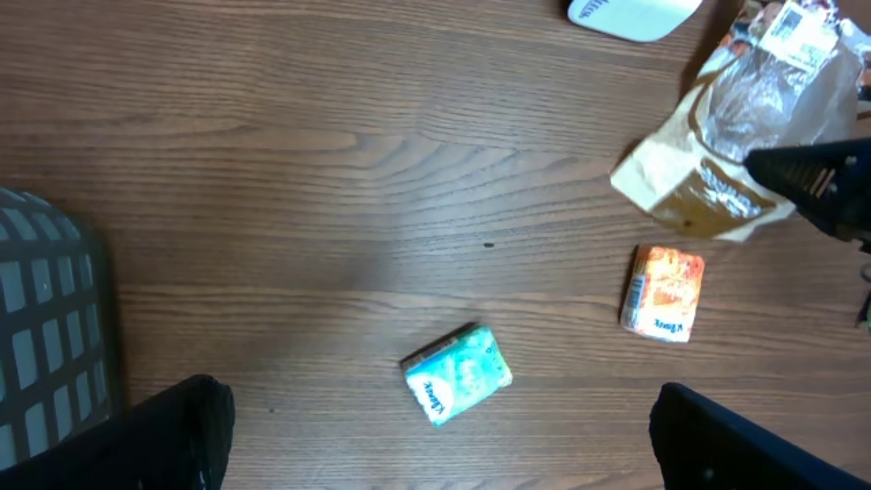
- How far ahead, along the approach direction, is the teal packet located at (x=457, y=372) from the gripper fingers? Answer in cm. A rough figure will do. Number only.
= 19
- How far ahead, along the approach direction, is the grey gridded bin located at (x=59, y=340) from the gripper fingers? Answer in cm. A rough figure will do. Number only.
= 12
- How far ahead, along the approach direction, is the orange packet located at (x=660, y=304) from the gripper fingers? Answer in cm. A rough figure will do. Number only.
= 24
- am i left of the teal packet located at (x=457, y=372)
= yes
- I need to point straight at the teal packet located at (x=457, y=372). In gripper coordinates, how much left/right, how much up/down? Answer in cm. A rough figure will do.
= 2 right; 17 down
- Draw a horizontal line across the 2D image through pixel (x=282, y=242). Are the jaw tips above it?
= no
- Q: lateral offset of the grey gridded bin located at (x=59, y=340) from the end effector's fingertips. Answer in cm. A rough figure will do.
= 20 left
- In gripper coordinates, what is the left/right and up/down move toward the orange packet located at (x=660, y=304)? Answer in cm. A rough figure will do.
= 19 right; 13 down
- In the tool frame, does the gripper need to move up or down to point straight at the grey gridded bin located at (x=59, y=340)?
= down
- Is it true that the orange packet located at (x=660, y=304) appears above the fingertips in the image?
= yes
